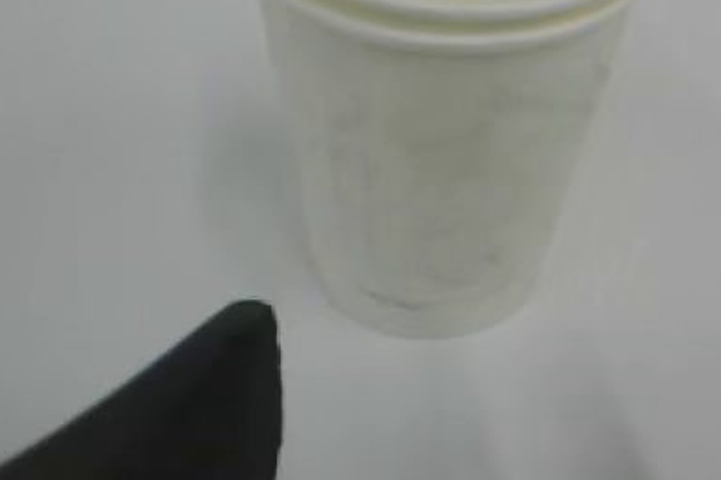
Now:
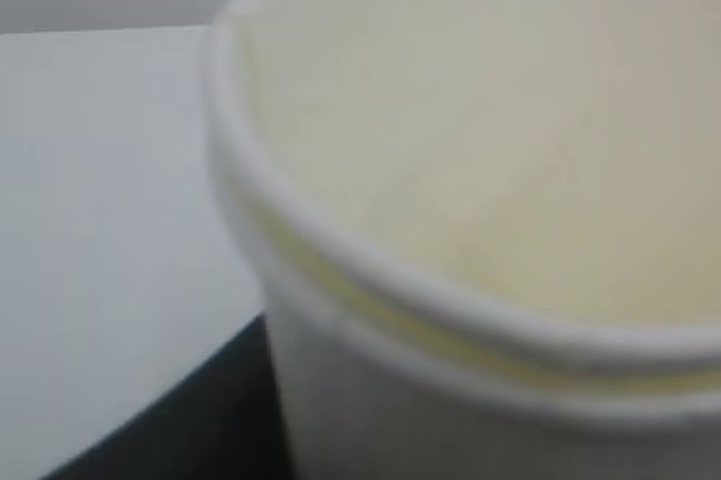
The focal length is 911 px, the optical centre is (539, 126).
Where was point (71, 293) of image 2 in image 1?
[200, 61]
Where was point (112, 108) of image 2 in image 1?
out of view
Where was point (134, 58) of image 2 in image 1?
out of view
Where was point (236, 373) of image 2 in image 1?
on the gripper
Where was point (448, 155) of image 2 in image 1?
out of view
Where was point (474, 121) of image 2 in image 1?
out of view
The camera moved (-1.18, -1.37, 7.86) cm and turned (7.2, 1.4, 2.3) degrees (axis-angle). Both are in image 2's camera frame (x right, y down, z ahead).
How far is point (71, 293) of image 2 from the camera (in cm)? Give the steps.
In image 1: (200, 61)
Lens distortion: small
With the camera's turn undone = (200, 61) rotated by (-7.2, -1.4, -2.3) degrees = (174, 190)
Shift in x = 174 - 71 = 103 px
Pixels from centre = 174 - 539 = -365 px
Depth = (focal length · move right - pixels from centre · move ahead) / shift = (911 · (-1.18) - (-365) · 7.86) / 103 = (-1074.98 - (-2868.9)) / 103 = 1793.92 / 103 = 17.4 cm
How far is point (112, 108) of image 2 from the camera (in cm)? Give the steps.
In image 1: out of view, so can't triangulate
Depth ≈ 23.0 cm
